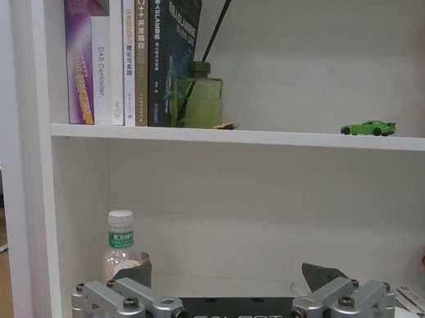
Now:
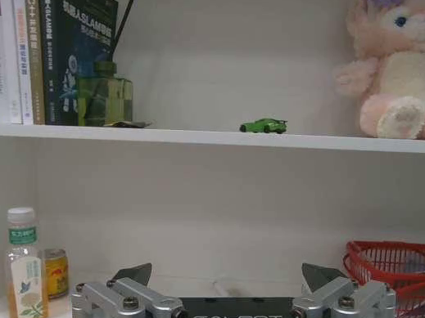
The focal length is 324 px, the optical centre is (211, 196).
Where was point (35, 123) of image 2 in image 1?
[137, 124]
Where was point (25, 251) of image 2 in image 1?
[123, 255]
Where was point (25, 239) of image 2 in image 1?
[125, 243]
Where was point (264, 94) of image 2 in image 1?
[347, 95]
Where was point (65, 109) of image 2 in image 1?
[166, 111]
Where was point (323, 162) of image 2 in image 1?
[403, 163]
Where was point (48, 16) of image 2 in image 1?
[157, 17]
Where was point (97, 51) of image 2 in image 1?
[184, 52]
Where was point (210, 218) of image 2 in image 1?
[286, 220]
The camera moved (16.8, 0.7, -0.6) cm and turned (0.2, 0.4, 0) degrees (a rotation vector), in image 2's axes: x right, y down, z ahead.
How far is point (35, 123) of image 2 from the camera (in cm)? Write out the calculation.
Same point in image 1: (137, 124)
Lens distortion: small
Corrected for the turn = (137, 124) rotated by (-0.2, -0.4, 0) degrees = (135, 125)
Shift in x = 135 - 35 = 100 px
Pixels from centre = 135 - 211 = -76 px
Depth = (focal length · move right - pixels from centre · move ahead) / shift = (324 · 16.8 - (-76) · (-0.6)) / 100 = (5443.2 - 45.6) / 100 = 5397.6 / 100 = 54.0 cm
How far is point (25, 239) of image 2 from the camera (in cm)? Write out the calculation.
Same point in image 1: (125, 243)
Lens distortion: small
Corrected for the turn = (125, 243) rotated by (-0.2, -0.4, 0) degrees = (123, 244)
Shift in x = 123 - 25 = 98 px
Pixels from centre = 123 - 211 = -88 px
Depth = (focal length · move right - pixels from centre · move ahead) / shift = (324 · 16.8 - (-88) · (-0.6)) / 98 = (5443.2 - 52.8) / 98 = 5390.4 / 98 = 55.0 cm
